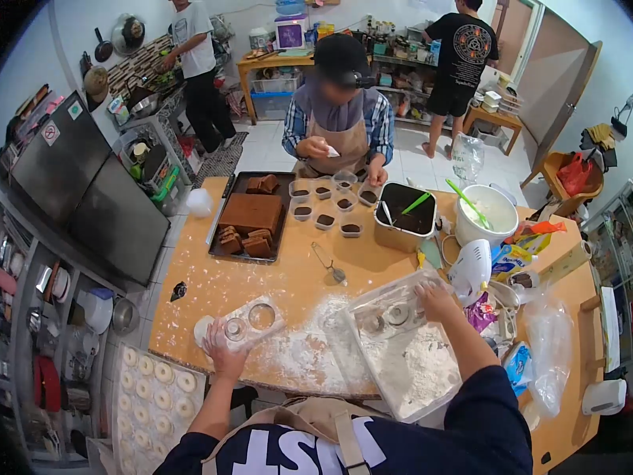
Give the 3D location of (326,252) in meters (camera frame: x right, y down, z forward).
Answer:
(0.032, 0.047, 0.750)

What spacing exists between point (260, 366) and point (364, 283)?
1.254 feet

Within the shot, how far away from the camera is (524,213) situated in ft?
5.29

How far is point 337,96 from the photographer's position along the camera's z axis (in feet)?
2.12

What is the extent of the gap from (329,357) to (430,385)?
0.952ft

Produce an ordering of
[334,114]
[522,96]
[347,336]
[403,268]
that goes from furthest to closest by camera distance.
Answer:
[522,96]
[334,114]
[403,268]
[347,336]

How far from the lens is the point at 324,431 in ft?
0.77

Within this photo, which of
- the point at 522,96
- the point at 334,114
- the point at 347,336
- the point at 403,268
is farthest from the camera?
the point at 522,96

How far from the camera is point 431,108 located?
173.9 centimetres

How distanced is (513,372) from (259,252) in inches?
34.31

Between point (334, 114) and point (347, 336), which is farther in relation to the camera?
point (334, 114)

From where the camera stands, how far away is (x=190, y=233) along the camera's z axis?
0.81m

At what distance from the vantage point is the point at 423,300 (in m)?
0.56

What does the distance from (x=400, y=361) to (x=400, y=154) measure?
1849 mm

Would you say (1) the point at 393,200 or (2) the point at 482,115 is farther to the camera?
(2) the point at 482,115

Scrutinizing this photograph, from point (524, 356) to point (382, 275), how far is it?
545 millimetres

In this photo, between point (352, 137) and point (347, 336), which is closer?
point (347, 336)

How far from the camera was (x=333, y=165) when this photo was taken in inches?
39.85

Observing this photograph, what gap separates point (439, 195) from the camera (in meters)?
0.87

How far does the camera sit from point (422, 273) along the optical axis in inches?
26.17

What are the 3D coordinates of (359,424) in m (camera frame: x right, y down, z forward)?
(0.051, 0.234, 0.235)

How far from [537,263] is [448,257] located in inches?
13.83

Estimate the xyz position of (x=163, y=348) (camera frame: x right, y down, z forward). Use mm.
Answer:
(-498, 345, 609)
